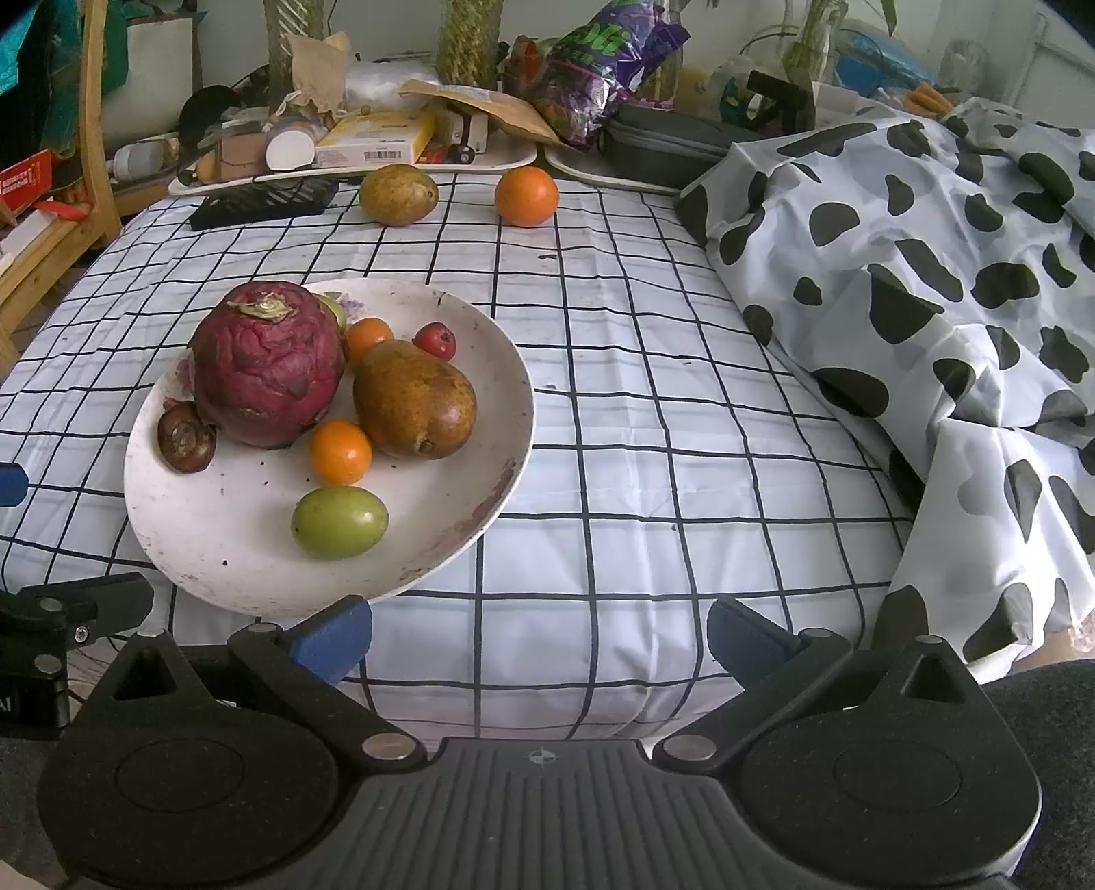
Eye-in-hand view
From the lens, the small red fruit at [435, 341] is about 25.3 centimeters away.
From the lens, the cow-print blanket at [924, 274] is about 29.6 centimeters away.
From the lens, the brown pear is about 20.8 centimeters away.
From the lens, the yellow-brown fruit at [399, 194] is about 34.1 centimeters away.
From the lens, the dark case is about 40.3 centimeters away.
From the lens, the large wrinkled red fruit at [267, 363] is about 18.6 centimeters away.
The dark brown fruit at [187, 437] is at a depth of 19.9 centimeters.
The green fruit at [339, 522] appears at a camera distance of 18.7 centimeters.
